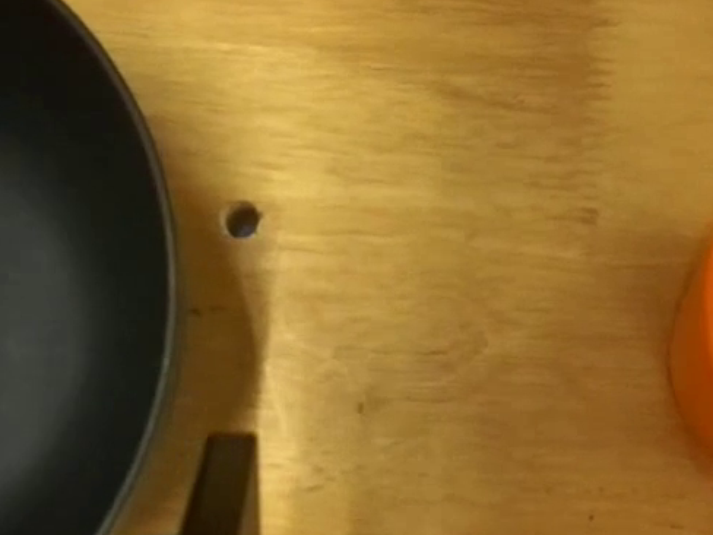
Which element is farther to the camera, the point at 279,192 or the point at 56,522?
the point at 279,192

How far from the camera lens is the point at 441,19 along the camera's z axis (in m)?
0.29

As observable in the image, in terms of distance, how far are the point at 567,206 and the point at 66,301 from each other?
13.1 centimetres

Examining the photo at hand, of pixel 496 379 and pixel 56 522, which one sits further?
pixel 496 379

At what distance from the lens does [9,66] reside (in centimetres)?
25.7

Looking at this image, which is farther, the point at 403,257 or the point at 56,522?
the point at 403,257

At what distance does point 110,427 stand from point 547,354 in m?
0.11

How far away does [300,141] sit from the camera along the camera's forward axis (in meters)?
0.28

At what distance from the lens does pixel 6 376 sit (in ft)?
0.91

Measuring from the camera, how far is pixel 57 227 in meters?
0.28

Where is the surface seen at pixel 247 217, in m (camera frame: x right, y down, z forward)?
(-0.028, -0.013, 0.282)

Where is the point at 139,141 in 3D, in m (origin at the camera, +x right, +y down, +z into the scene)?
(-0.043, -0.025, 0.217)

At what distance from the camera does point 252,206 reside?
28.2 centimetres

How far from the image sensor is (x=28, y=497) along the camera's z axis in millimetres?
265

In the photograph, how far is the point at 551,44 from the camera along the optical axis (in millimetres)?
282

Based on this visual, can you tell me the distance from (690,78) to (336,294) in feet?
0.34

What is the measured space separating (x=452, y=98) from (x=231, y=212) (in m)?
0.06

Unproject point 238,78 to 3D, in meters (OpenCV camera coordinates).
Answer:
(-0.031, -0.050, 0.289)

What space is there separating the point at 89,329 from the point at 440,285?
0.297 feet

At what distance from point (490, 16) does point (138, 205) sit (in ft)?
0.36

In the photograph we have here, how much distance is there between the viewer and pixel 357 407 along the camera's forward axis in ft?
0.89
